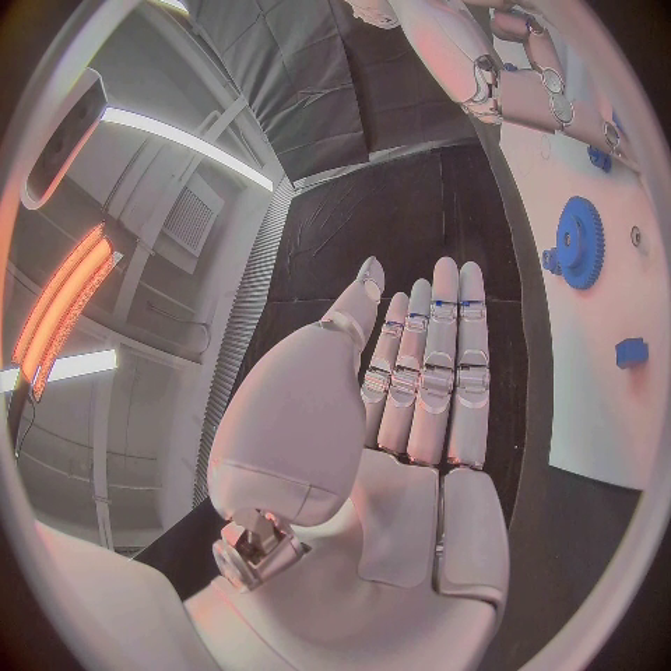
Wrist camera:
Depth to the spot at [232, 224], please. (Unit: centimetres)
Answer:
180.7 centimetres
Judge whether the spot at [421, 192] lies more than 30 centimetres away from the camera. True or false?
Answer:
true
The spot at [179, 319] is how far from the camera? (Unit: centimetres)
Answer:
144.4 centimetres
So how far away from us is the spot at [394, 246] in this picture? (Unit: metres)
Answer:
0.787 metres
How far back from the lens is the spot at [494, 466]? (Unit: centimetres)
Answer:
43.0 centimetres
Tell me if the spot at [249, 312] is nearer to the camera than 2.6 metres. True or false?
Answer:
true
